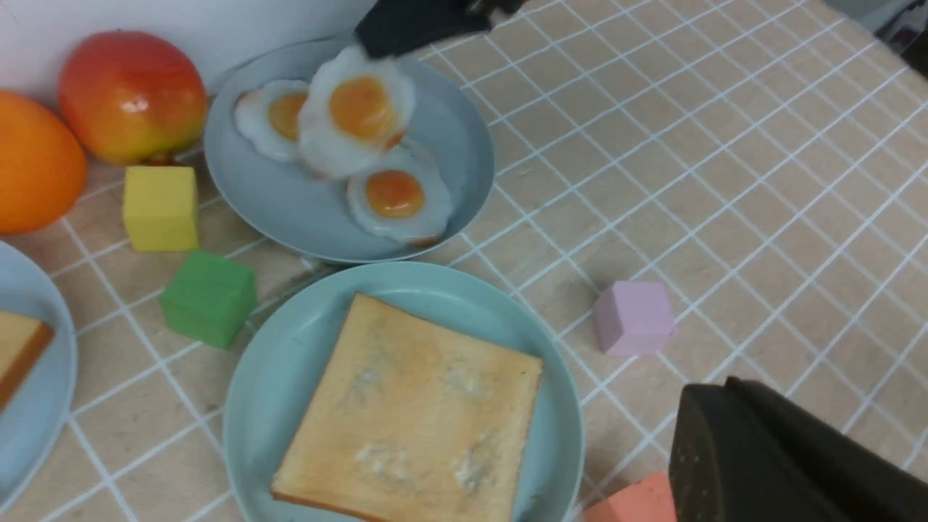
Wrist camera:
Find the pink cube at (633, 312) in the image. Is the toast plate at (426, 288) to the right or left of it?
left
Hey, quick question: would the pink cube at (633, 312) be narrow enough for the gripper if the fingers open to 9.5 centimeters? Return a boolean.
True
